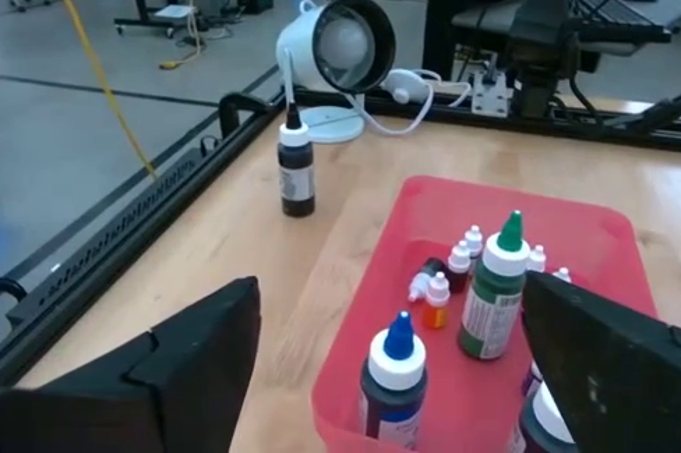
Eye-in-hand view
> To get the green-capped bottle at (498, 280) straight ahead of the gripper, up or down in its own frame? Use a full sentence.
For pointing at the green-capped bottle at (498, 280), the required vertical shift in the gripper frame is down.
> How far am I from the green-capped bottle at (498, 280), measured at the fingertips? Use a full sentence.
The straight-line distance between the gripper tips and the green-capped bottle at (498, 280) is 0.192 m.
